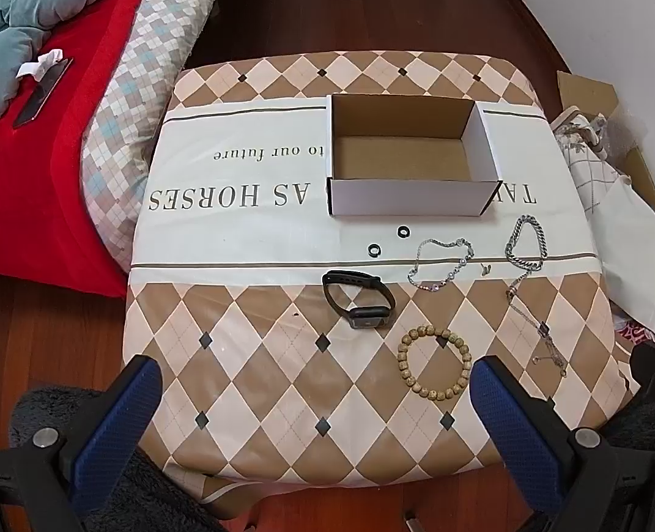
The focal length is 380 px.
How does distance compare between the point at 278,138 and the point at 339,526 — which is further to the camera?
the point at 339,526

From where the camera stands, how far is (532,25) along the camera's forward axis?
118.4cm

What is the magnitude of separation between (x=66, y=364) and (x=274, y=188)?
2.648 ft

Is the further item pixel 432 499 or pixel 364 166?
pixel 432 499

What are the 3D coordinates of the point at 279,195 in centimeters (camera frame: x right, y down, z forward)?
(-5.5, -8.1, 43.0)

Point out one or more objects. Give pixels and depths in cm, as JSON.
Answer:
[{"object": "open white cardboard box", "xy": [412, 156], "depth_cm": 44.5}]

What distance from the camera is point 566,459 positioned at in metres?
0.062

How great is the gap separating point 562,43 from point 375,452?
1498mm

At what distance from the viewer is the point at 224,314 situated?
1.246 feet

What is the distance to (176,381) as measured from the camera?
0.355m

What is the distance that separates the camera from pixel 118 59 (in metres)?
0.510

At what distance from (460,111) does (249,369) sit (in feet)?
1.249

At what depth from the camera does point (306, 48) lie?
1.181 metres

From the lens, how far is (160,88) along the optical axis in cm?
54.0

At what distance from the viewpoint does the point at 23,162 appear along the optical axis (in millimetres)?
417

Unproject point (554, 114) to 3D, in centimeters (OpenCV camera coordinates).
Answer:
(80.5, -52.1, 106.6)

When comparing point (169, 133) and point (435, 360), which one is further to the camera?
point (169, 133)

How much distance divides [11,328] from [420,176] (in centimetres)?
116.7
